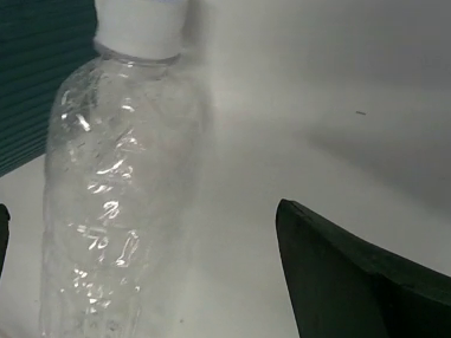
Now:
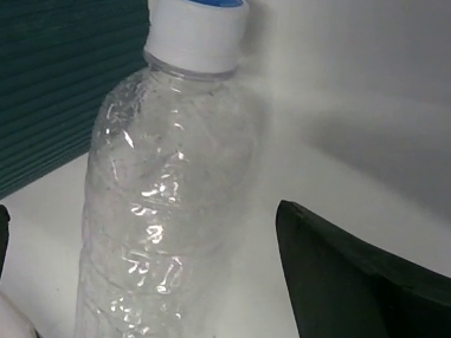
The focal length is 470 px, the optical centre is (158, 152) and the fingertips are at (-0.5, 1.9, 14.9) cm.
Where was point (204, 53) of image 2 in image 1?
[149, 41]
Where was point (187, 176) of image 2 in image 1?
[138, 154]
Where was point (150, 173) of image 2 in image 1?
[105, 152]
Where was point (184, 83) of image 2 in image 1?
[132, 69]
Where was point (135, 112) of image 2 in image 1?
[89, 98]
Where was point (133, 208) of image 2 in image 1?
[90, 186]
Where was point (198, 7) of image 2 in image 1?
[142, 0]
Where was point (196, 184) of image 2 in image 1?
[147, 161]
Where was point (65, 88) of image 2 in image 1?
[19, 80]
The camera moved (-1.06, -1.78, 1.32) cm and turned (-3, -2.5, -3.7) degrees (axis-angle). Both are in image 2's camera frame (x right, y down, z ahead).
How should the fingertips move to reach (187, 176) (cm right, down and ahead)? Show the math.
In image 1: (138, 154)
Lens distortion: small
Without the rotation = (138, 154) rotated by (3, 2.5, 3.7) degrees = (159, 129)
Shift in y = 129 - 176 = -47 px
Pixels from centre = 129 - 152 = -23 px
Depth = (focal length * move down - pixels from centre * move ahead) / shift = (470 * (-1.78) - (-23) * 1.32) / (-47) = (-836.6 - (-30.36)) / (-47) = -806.24 / (-47) = 17.2 cm
Right of the camera = (x - centre x) * depth / focal length = (187 - 158) * 17.2 / 470 = 1.1 cm
Down from the camera = (y - centre y) * depth / focal length = (176 - 152) * 17.2 / 470 = 0.9 cm
From the fingertips = (right, down, depth) - fingertips = (1.1, 0.9, 17.2) - (-0.5, 1.9, 14.9) = (1.6, -1.0, 2.3) cm
Would closing now pinch that exact spot? no
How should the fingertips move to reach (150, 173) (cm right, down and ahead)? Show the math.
In image 1: (105, 152)
Lens distortion: small
Without the rotation = (105, 152) rotated by (3, 2.5, 3.7) degrees = (127, 125)
Shift in y = 125 - 173 = -48 px
Pixels from centre = 125 - 152 = -27 px
Depth = (focal length * move down - pixels from centre * move ahead) / shift = (470 * (-1.78) - (-27) * 1.32) / (-48) = (-836.6 - (-35.64)) / (-48) = -800.96 / (-48) = 16.7 cm
Right of the camera = (x - centre x) * depth / focal length = (150 - 158) * 16.7 / 470 = -0.3 cm
Down from the camera = (y - centre y) * depth / focal length = (173 - 152) * 16.7 / 470 = 0.7 cm
From the fingertips = (right, down, depth) - fingertips = (-0.3, 0.7, 16.7) - (-0.5, 1.9, 14.9) = (0.2, -1.2, 1.8) cm
Would closing now pinch that exact spot? no
